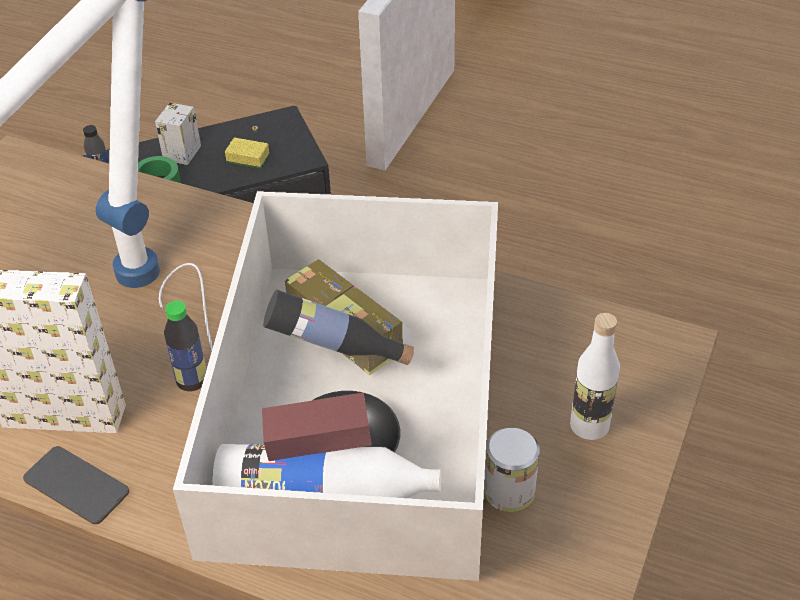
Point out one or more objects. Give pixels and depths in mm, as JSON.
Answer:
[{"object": "bottle", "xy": [330, 328], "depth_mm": 1690}, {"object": "box", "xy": [55, 356], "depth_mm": 1626}]

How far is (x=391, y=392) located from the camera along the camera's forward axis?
5.867ft

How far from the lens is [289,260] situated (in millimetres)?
1976

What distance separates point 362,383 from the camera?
5.914 feet

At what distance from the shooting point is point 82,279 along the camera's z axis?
1570 millimetres

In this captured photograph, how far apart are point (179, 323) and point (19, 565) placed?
3.749ft

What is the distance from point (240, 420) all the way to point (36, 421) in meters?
0.312

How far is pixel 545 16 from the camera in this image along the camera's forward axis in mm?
4125

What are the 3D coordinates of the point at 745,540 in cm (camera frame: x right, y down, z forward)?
(78.1, 54.4, 255.9)

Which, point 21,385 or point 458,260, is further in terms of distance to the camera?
point 458,260

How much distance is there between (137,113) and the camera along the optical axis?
1792mm

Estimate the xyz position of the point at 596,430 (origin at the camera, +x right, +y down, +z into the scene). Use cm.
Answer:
(29.5, 19.6, 170.2)

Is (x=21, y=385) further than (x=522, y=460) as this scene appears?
Yes

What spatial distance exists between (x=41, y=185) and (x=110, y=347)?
473 mm

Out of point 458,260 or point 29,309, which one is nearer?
point 29,309

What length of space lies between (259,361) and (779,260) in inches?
74.48

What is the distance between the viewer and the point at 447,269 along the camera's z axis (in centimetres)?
195.6

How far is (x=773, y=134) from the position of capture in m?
3.605
